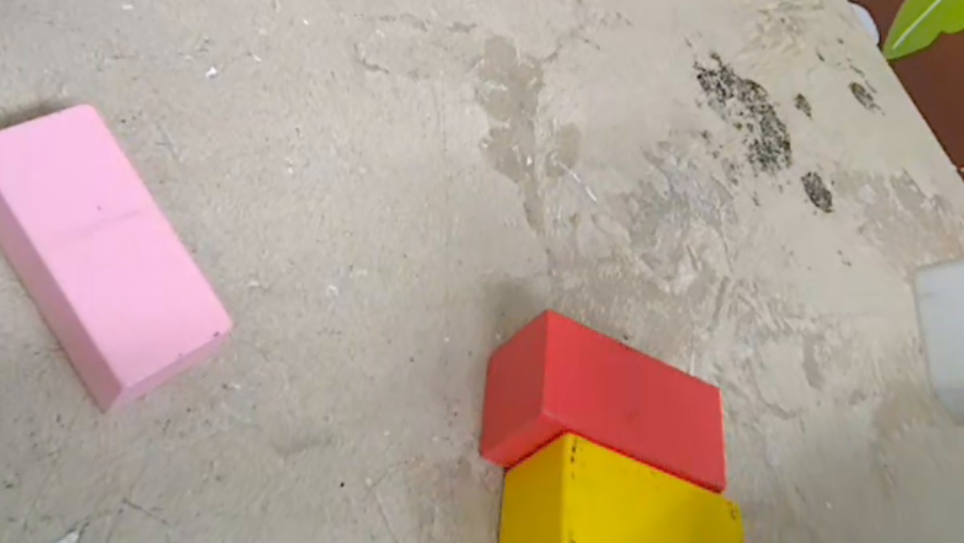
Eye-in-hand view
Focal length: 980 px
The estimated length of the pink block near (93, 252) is 6.2 cm.
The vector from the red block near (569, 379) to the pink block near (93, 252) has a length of 11.6 cm.
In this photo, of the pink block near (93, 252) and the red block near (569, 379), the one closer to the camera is the pink block.
